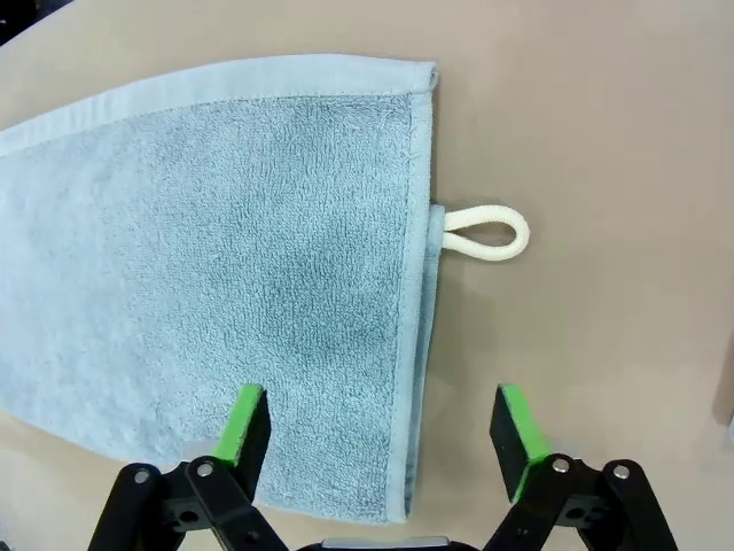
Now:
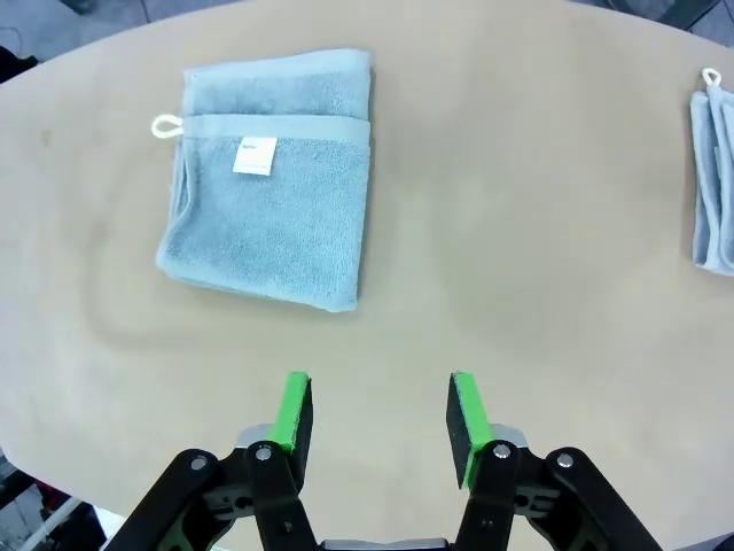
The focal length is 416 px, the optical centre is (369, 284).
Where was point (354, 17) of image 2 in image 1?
[122, 27]
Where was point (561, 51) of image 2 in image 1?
[489, 19]
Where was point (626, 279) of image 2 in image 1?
hidden
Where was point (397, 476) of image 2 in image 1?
out of view
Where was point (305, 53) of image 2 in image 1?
[67, 99]
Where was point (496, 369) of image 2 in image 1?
out of view
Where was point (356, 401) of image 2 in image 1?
out of view
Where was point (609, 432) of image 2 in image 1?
out of view
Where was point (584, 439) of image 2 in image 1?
out of view
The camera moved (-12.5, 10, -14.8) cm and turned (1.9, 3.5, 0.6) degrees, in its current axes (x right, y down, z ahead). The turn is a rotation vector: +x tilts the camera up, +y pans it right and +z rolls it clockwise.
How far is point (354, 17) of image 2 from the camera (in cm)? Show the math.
In image 1: (122, 27)
Lens distortion: too large to triangulate
Estimated depth ≈ 30.1 cm
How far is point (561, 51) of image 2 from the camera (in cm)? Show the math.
In image 1: (489, 19)
Lens distortion: too large to triangulate
Estimated depth ≈ 28.4 cm
